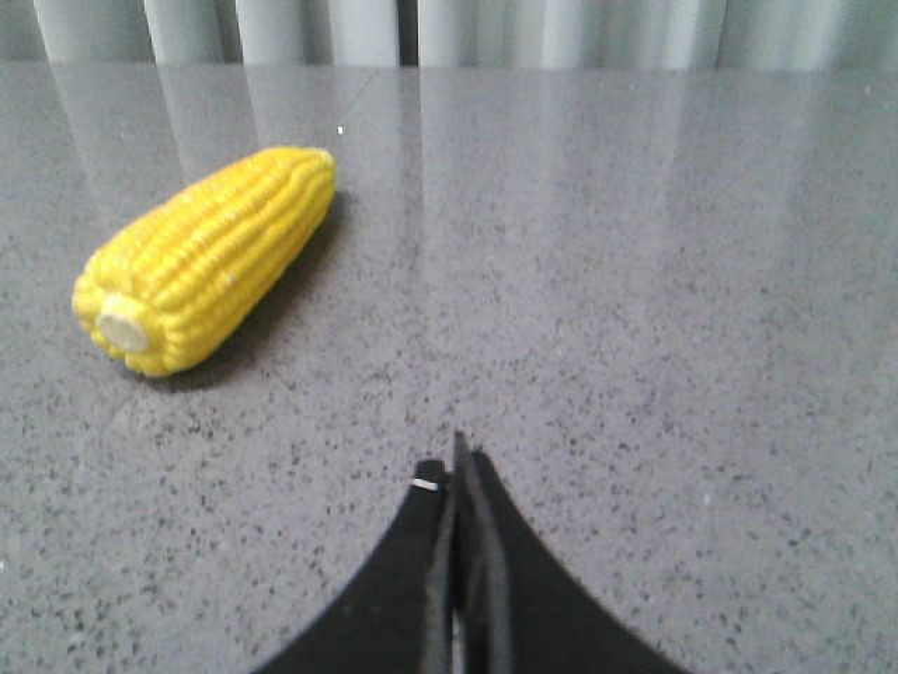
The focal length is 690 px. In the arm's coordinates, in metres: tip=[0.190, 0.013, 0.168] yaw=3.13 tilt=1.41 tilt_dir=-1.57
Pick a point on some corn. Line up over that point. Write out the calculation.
Corn: pixel (163, 294)
Spot straight below the gripper: below the image
Gap right in the image ≈ -0.094 m
Gap up in the image ≈ 0.112 m
Image right, in the arm's axes = (cos(yaw), sin(yaw)) = (cos(3.13), sin(3.13)) = (-1.000, 0.012)
Image up, in the arm's axes = (-sin(yaw), cos(yaw)) = (-0.012, -1.000)
Move = gap right * image right + gap up * image up = -0.094 * (-1.000, 0.012) + 0.112 * (-0.012, -1.000) = (0.093, -0.113) m
New position = tip + move = (0.190, 0.013) + (0.093, -0.113) = (0.283, -0.100) m
Distance to move = sqrt(0.093^2 + (-0.113)^2) = 0.146 m
Already lined up (within 0.02 m)? 0.146 >= 0.02, so no
